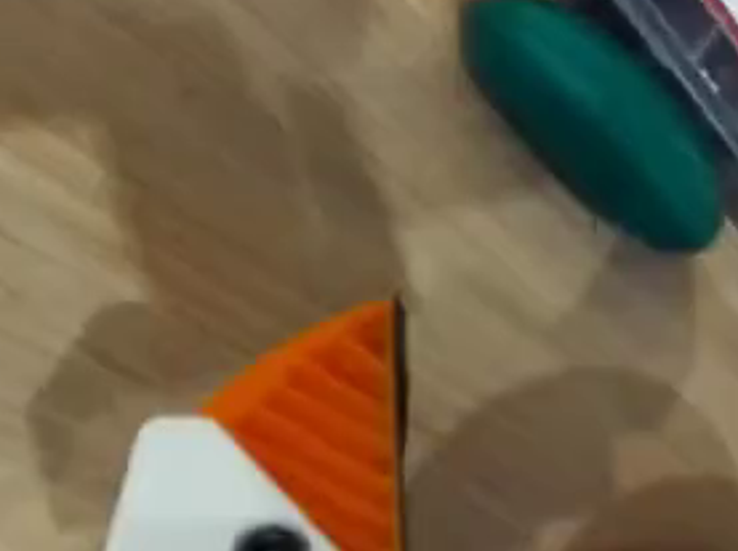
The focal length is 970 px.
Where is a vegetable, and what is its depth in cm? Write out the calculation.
Location: (592, 118)
Edge pixels: (544, 166), (646, 64)
Size in pixels = √((646 - 544)² + (166 - 64)²) = 144 px
True size ≈ 3.6 cm
Depth = focal length × true size / size in pixels = 970 × 3.6 / 144 = 24.2 cm
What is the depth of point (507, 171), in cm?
26.3
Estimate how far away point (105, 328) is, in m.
0.22
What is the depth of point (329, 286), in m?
0.24
